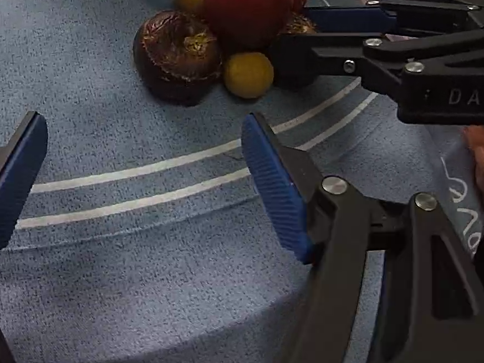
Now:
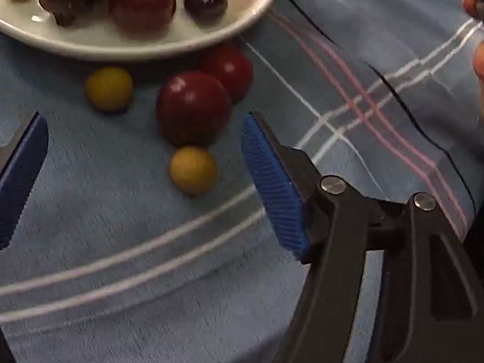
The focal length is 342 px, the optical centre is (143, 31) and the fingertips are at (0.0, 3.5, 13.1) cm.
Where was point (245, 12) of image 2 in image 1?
out of view
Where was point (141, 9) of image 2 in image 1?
out of view
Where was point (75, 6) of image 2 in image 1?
out of view
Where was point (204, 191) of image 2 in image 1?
[262, 94]
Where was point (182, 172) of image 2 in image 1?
[235, 77]
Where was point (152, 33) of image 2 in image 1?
out of view
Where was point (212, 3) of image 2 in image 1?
out of view
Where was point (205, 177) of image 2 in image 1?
[260, 82]
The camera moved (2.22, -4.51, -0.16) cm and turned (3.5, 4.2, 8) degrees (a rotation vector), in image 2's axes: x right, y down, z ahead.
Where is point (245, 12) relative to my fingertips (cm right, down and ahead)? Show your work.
Same point in image 1: out of view, so can't triangulate
Depth by eye: about 22.4 cm
Right of the camera: about 6.9 cm
Down from the camera: about -1.3 cm
Offset = (right, down, depth) - fingertips = (6.9, -1.3, 22.4) - (0.0, 3.5, 13.1) = (6.9, -4.8, 9.3) cm
Is that point where the fingertips would close? no
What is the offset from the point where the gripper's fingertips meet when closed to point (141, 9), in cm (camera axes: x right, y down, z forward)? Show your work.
Same point in image 1: out of view, so can't triangulate
Depth by eye: about 20.0 cm
Right of the camera = (x - centre x) * depth / focal length = (141 - 143) * 20.0 / 342 = -0.1 cm
Down from the camera = (y - centre y) * depth / focal length = (9 - 31) * 20.0 / 342 = -1.3 cm
Offset = (right, down, depth) - fingertips = (-0.1, -1.3, 20.0) - (0.0, 3.5, 13.1) = (-0.1, -4.8, 6.9) cm
Is that point where the fingertips would close? no
